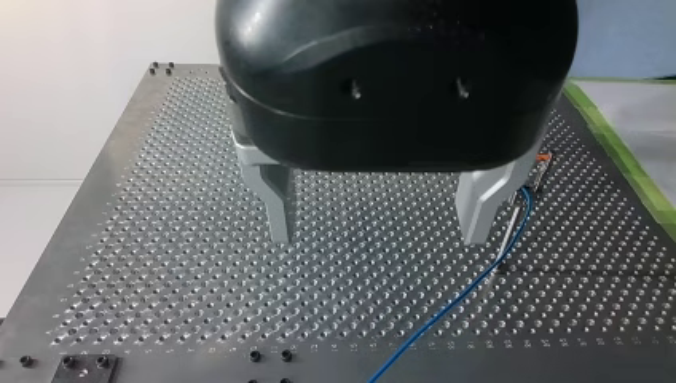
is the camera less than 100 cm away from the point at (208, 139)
yes
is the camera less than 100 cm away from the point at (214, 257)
yes
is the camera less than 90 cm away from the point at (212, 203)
yes
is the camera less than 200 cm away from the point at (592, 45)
yes
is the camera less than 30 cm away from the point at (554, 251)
no
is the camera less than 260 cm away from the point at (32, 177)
yes
